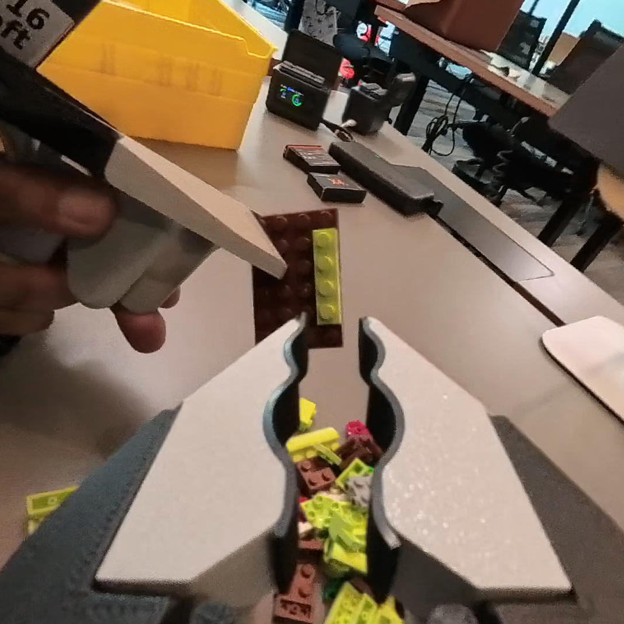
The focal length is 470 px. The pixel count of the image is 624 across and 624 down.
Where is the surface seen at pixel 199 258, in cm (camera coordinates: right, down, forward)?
(-4.3, -2.0, 19.1)

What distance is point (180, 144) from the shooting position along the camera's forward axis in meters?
0.479

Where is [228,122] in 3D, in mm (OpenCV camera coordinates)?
(-78, -181, 483)

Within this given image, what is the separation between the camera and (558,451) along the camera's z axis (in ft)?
1.006

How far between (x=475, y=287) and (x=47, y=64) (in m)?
0.401

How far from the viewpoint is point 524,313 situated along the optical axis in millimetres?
452

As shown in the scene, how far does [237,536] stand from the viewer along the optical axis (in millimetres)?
67

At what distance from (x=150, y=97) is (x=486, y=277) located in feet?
1.172

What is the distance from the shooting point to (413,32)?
202.0cm

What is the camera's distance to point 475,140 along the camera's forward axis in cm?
215.1

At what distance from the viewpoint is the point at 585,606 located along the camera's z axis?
0.055 metres

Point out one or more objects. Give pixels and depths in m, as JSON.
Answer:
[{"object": "lime strip", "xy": [326, 275], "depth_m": 0.161}, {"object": "yellow bin", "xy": [152, 46], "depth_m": 0.407}]

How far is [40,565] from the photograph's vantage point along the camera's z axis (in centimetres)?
6.4
